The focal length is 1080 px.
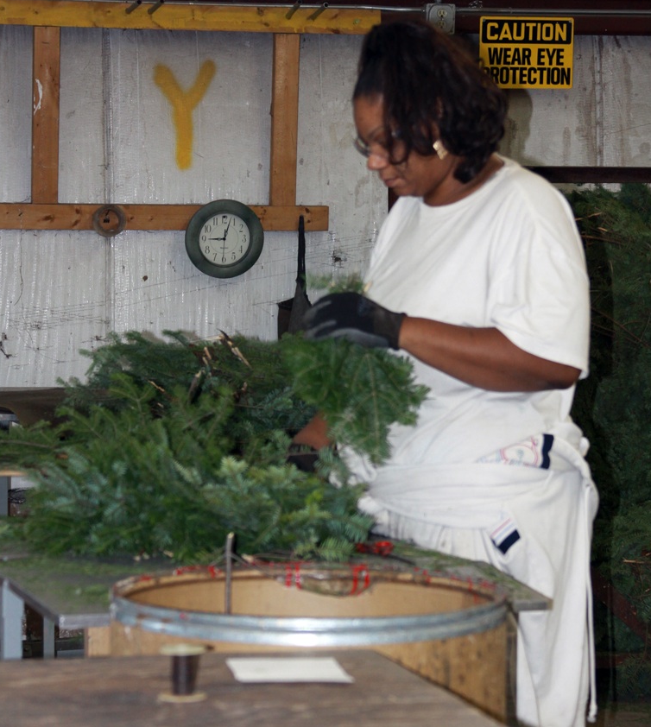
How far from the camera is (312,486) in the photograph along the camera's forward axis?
209 cm

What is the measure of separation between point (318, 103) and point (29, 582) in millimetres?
4840

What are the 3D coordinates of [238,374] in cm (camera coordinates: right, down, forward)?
(-27, 3, 340)

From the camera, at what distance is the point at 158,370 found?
11.5 ft

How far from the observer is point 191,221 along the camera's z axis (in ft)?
20.1

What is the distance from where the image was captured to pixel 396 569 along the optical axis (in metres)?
1.82

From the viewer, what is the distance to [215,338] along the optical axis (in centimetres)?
391

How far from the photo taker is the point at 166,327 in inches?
247

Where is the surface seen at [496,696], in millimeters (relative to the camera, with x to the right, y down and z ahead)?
(256, 496, 1615)

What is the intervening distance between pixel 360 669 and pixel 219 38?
5.51 m

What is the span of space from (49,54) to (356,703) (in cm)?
542

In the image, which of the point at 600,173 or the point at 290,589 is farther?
the point at 600,173

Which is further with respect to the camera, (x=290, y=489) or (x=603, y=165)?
(x=603, y=165)

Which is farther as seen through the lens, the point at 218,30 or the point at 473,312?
the point at 218,30

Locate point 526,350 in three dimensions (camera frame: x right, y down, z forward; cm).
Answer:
(36, -2, 197)

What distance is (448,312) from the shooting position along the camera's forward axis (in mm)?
2131

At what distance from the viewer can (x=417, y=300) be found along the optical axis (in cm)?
219

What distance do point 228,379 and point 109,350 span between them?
49 cm

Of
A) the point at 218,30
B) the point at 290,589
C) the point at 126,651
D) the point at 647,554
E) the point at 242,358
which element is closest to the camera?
the point at 126,651

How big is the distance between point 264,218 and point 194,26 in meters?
1.13

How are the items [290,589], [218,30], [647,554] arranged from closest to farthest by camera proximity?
[290,589] → [647,554] → [218,30]

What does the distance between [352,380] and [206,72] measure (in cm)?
454

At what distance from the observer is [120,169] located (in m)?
6.22
